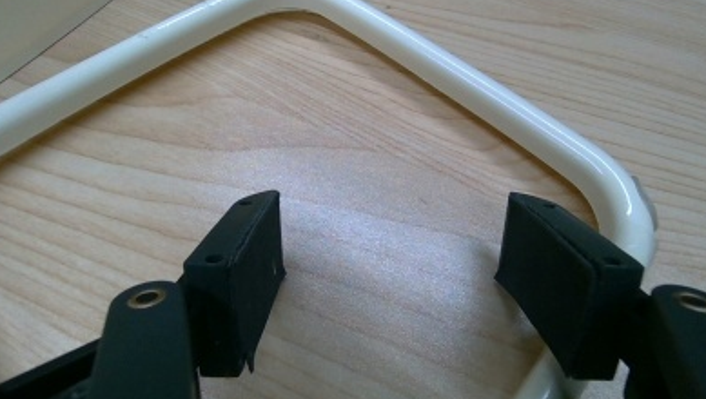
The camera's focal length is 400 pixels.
1. depth check: the surface at <532, 100> beyond the surface at <107, 350>?
yes
2. The surface at <480, 369> and the surface at <598, 11>: which is further from the camera?
the surface at <598, 11>
3. how far away is the surface at <374, 196> from the surface at <107, 350>
8.0 cm
4. Estimate how far from the lens the surface at <374, 196> is.
11.9 cm
